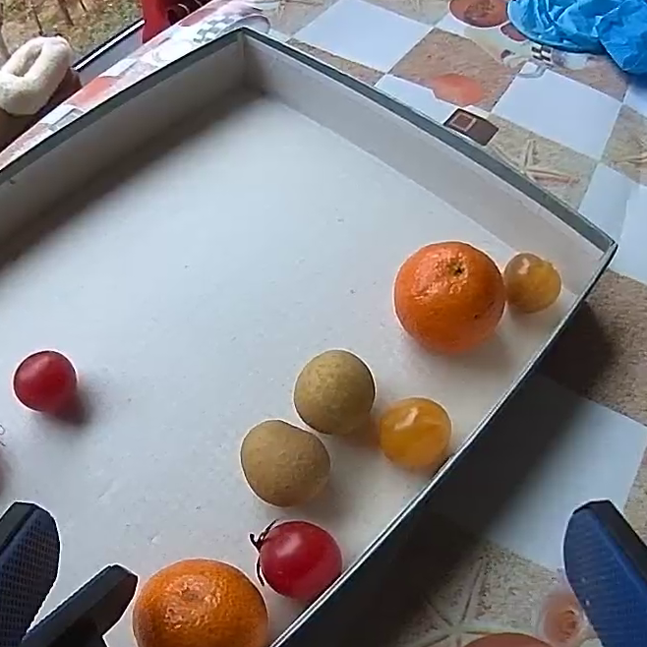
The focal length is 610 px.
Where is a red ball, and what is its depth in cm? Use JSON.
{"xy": [42, 381], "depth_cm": 19.4}
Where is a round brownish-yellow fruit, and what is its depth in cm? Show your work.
Position in the image: (332, 394)
Opposite edges: (334, 350), (334, 434)
Size in pixels = 434 - 350 = 84 px
True size ≈ 2.6 cm
Distance = focal length · true size / size in pixels = 610 · 2.6 / 84 = 18.9 cm
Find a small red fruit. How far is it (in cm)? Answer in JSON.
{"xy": [300, 555], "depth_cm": 16.3}
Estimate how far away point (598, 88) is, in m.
0.308
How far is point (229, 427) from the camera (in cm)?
20.3
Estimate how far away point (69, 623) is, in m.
0.113
